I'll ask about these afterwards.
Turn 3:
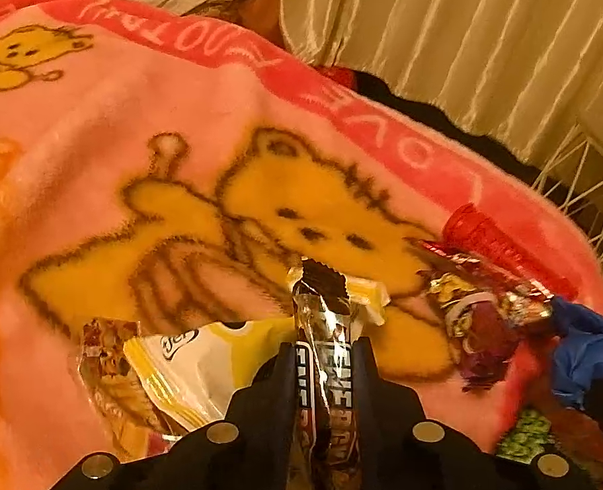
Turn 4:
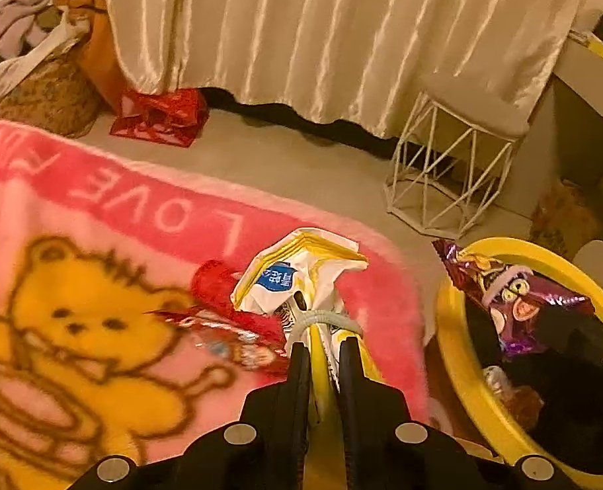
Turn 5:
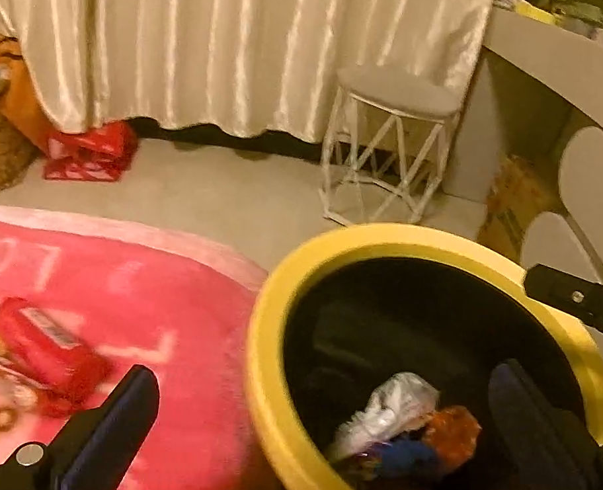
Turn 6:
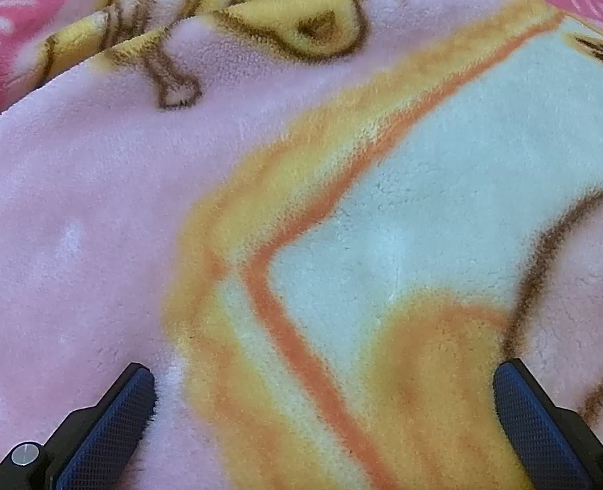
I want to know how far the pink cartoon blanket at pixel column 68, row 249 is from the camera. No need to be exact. 122mm or so.
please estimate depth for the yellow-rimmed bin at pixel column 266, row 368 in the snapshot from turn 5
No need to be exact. Estimated at 205mm.
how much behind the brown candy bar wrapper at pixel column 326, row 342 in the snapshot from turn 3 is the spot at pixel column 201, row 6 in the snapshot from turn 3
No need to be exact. It's 957mm farther away.
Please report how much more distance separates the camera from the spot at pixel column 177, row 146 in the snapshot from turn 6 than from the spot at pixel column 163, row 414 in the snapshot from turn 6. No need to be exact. 49mm.
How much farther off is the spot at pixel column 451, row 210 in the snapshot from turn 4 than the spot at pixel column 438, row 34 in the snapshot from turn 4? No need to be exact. 187mm behind.
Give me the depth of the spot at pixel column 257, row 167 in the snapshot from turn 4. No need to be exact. The depth is 1340mm.
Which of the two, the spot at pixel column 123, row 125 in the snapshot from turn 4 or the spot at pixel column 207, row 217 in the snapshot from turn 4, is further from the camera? The farther one is the spot at pixel column 123, row 125 in the snapshot from turn 4.
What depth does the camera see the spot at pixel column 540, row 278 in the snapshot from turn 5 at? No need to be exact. Maybe 186mm.
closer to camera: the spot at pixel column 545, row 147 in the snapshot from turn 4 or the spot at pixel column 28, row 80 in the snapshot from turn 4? The spot at pixel column 28, row 80 in the snapshot from turn 4 is nearer the lens.
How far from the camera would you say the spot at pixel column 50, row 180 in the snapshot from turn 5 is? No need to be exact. The camera is 1224mm from the spot at pixel column 50, row 180 in the snapshot from turn 5.
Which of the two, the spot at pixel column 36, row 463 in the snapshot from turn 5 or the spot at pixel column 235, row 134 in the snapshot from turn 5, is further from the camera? Probably the spot at pixel column 235, row 134 in the snapshot from turn 5.
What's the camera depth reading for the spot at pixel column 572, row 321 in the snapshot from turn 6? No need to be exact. Around 105mm.
